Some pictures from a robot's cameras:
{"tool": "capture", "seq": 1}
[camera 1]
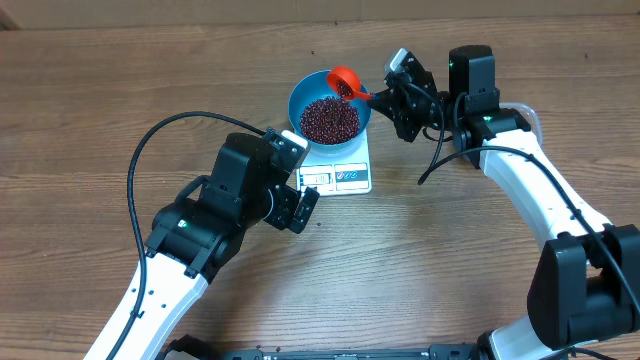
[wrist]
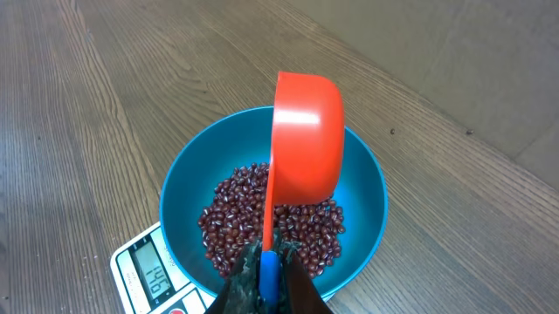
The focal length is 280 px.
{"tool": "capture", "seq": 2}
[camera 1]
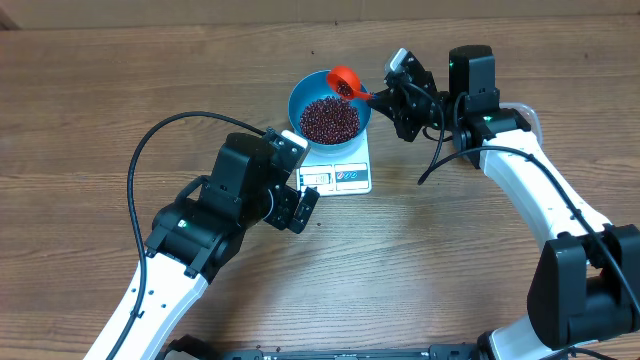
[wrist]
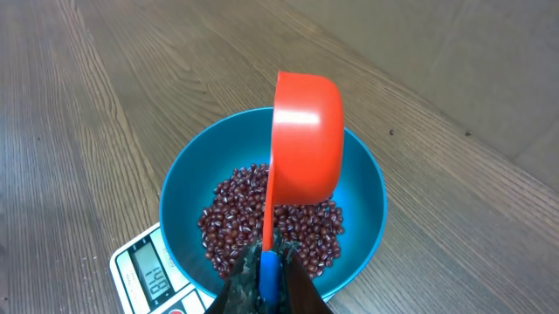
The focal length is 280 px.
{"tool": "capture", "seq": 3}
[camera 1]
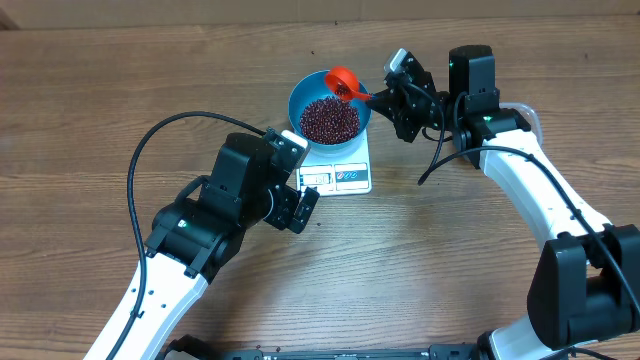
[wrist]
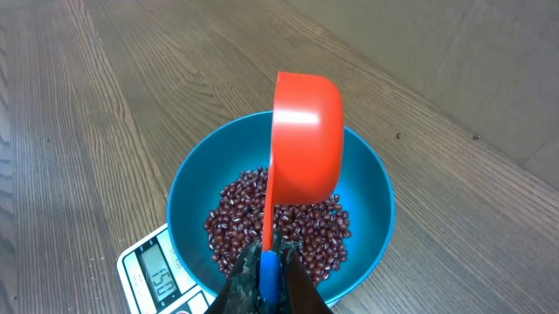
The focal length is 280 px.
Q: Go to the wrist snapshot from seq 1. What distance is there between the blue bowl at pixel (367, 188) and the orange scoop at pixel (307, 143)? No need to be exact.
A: I get 14 centimetres.
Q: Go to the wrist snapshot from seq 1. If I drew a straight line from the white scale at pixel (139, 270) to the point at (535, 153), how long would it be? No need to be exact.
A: 44 centimetres or so.
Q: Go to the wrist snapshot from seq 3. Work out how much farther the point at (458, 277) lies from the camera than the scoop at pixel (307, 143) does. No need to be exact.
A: About 16 centimetres.
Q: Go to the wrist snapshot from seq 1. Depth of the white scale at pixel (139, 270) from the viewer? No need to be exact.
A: That's 26 centimetres.
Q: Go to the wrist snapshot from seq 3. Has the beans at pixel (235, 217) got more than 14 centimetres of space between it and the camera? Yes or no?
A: Yes.
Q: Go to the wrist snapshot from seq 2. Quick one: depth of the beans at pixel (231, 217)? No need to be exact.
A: I'd say 25 centimetres.
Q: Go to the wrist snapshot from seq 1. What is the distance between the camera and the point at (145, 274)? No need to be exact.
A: Approximately 26 centimetres.
